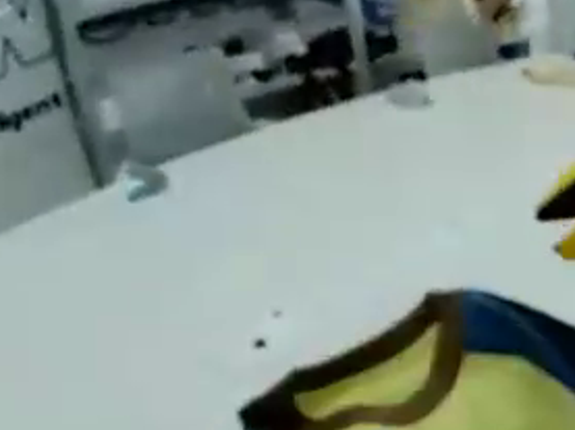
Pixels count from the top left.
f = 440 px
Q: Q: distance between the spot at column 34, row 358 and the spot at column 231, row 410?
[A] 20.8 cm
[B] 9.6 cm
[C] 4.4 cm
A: A
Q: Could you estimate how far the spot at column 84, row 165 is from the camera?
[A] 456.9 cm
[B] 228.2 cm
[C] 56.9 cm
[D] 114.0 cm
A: B
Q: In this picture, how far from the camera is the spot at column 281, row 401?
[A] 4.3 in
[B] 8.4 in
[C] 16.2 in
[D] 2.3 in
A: B
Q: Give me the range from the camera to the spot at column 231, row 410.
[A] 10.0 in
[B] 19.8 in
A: A
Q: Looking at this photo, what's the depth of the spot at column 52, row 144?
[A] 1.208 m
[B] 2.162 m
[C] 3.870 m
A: B
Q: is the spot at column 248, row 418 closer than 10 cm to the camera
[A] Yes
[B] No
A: B
